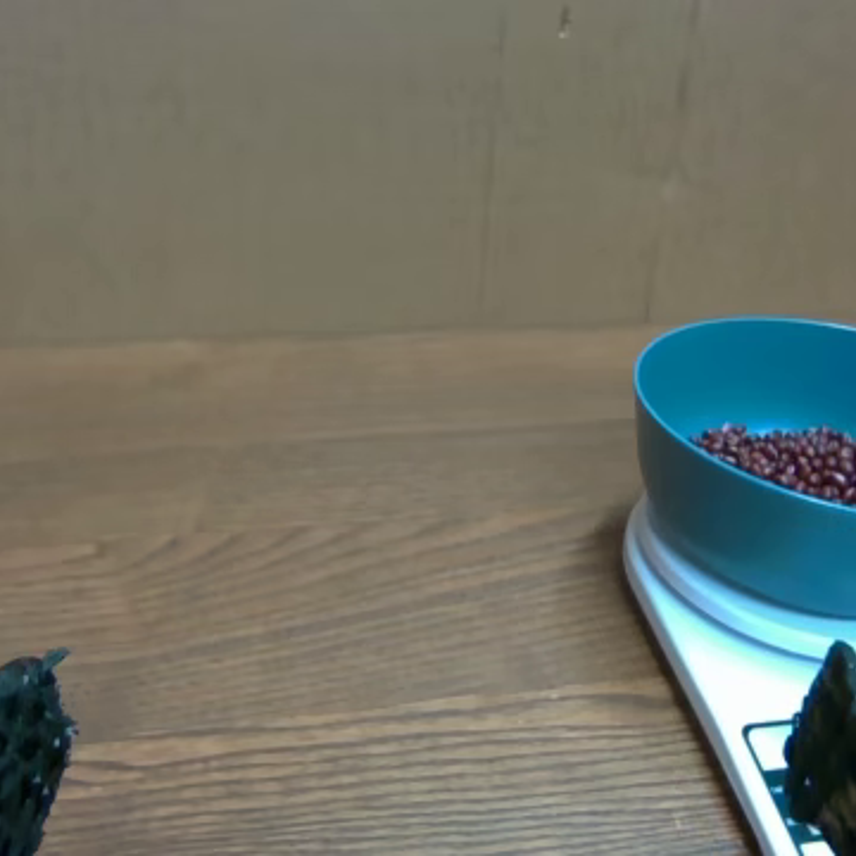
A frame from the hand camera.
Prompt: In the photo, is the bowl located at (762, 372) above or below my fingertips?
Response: The bowl located at (762, 372) appears above the fingertips in the photo.

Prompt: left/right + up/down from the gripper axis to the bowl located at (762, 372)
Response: It's 16.1 centimeters right and 7.4 centimeters down.

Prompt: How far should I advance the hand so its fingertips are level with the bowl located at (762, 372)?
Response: 29.5 centimeters.

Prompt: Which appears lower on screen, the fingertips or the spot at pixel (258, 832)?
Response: In the photo, the spot at pixel (258, 832) appears lower than the fingertips.

